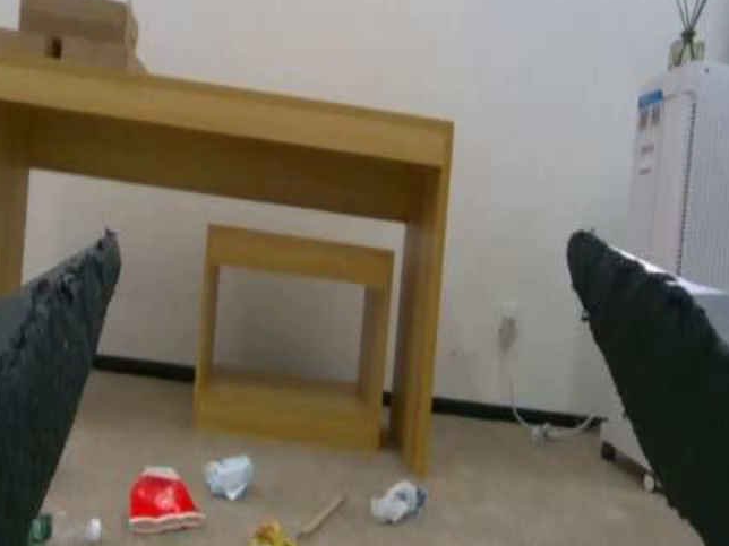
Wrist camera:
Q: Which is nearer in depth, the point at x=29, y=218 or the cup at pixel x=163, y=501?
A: The cup at pixel x=163, y=501.
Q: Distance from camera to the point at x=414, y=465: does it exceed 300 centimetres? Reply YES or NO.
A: NO
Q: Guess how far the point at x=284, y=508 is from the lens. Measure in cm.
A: Approximately 126.6 centimetres.
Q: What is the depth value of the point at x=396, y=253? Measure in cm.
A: It's roughly 228.8 centimetres from the lens.
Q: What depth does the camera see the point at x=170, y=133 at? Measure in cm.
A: Roughly 170.8 centimetres from the viewpoint.
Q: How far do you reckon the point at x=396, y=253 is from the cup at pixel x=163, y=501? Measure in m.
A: My estimate is 1.377 metres.
